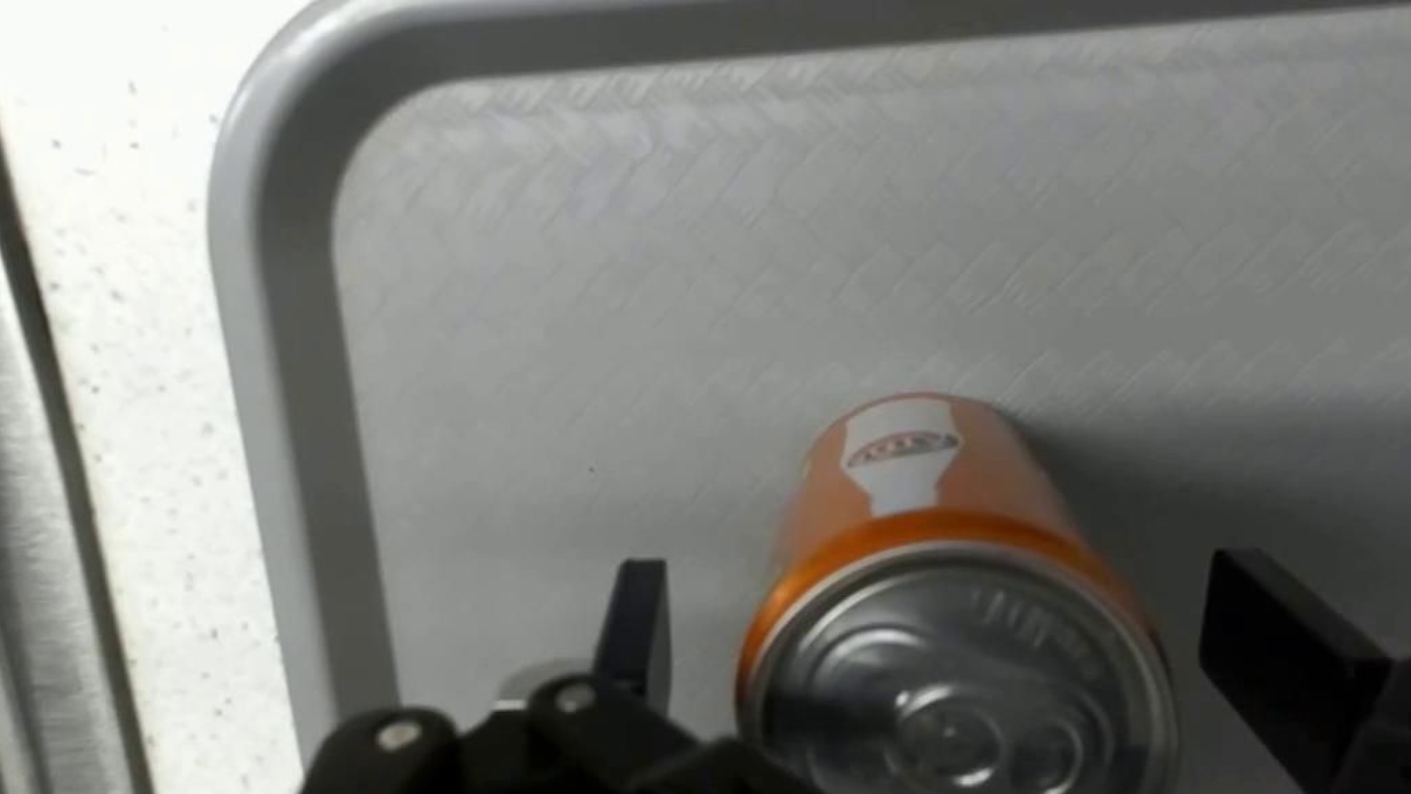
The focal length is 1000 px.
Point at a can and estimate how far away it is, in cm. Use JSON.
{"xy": [955, 686], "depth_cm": 12.4}
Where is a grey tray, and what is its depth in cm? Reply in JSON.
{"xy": [1229, 237], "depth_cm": 20.3}
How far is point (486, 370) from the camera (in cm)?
22.8
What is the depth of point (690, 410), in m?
0.224
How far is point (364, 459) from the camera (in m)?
0.236
